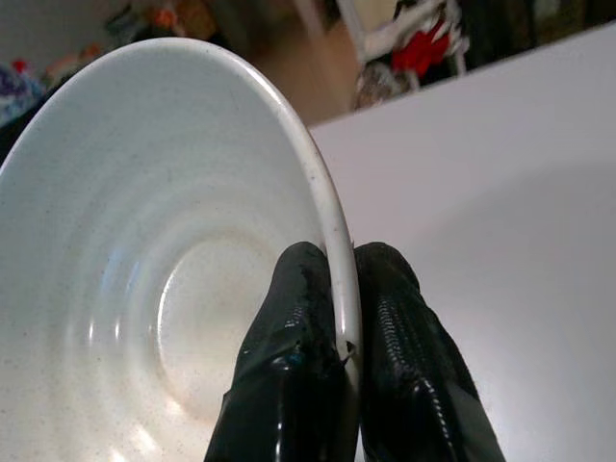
please estimate depth for pixel (90, 318)
Answer: It's 15.5cm away.
What distance is pixel (501, 344) from the camera at?
Answer: Maybe 21.7cm.
What distance separates pixel (89, 356) from the camera?
Answer: 15.2cm, roughly.
Kindly provide the distance between pixel (564, 90) and pixel (89, 356).
Answer: Approximately 41.2cm.
Estimate how far from the lens pixel (543, 306) is.
Answer: Somewhere near 22.3cm.
Please report the distance between the lens and pixel (152, 218).
Answer: 15.2cm, roughly.
